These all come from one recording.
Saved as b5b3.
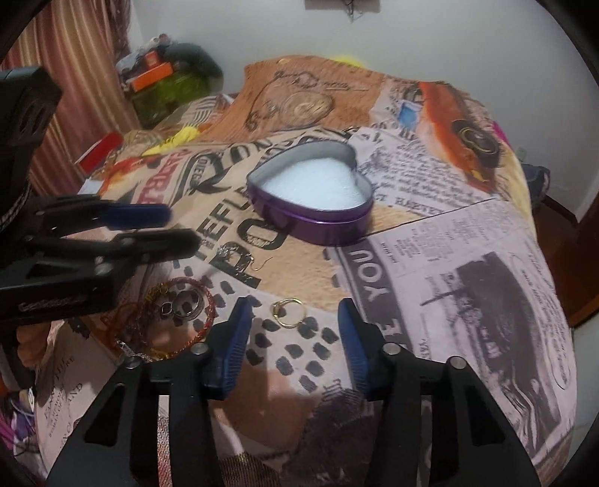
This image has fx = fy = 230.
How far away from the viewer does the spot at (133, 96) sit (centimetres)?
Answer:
106.4 cm
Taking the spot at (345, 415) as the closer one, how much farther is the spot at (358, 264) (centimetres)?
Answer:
6.1 cm
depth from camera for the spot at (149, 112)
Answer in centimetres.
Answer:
120.4 cm
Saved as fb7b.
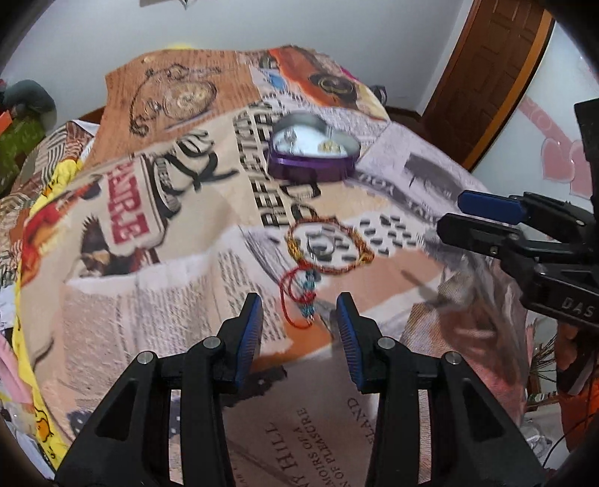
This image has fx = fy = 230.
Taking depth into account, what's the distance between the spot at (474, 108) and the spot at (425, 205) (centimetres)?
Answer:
185.2 cm
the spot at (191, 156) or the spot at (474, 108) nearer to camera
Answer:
the spot at (191, 156)
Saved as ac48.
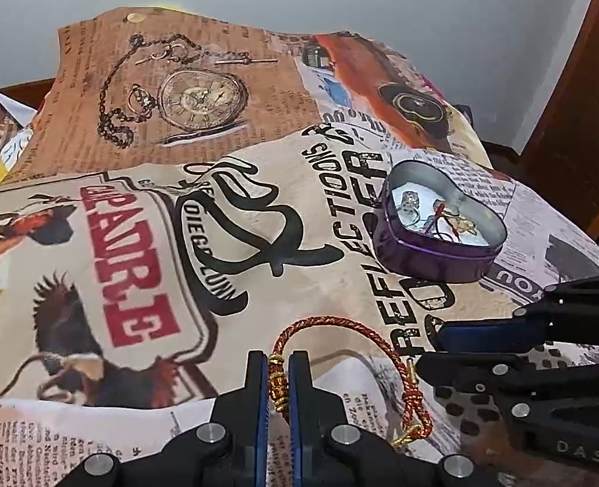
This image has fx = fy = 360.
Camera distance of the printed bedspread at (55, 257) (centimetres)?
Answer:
17.5 cm
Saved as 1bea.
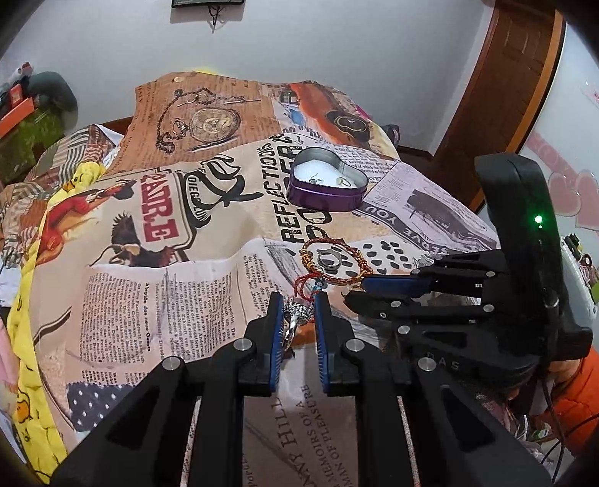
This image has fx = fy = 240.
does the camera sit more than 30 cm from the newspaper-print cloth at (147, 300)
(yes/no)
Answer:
no
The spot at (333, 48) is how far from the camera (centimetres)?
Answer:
107.2 cm
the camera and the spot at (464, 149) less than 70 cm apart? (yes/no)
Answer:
no
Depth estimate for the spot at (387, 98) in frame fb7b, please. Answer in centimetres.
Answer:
161.1 cm
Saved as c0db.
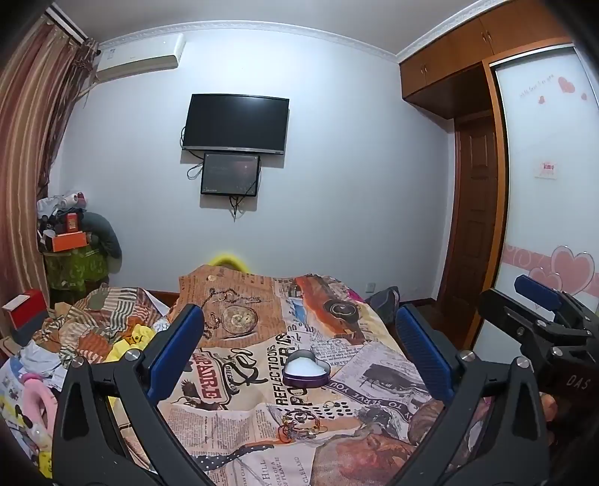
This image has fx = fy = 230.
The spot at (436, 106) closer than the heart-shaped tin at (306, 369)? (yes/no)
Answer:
no
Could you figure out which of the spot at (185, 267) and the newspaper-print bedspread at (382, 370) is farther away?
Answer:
the spot at (185, 267)
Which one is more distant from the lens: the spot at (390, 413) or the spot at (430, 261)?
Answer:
the spot at (430, 261)
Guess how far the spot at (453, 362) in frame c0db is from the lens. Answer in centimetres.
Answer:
6.2 cm
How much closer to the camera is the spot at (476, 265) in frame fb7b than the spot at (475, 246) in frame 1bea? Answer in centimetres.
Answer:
8.3 cm
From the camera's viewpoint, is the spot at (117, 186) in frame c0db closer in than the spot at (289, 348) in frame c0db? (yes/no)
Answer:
no
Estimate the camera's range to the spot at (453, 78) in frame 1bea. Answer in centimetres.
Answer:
131.1 cm
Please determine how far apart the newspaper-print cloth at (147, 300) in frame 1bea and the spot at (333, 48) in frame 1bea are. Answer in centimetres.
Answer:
157.7 cm
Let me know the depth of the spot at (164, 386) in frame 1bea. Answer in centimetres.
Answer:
5.3 cm
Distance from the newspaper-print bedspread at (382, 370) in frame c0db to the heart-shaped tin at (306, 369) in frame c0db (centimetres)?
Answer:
17.4 cm
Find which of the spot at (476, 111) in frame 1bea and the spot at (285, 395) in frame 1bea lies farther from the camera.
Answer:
the spot at (476, 111) in frame 1bea
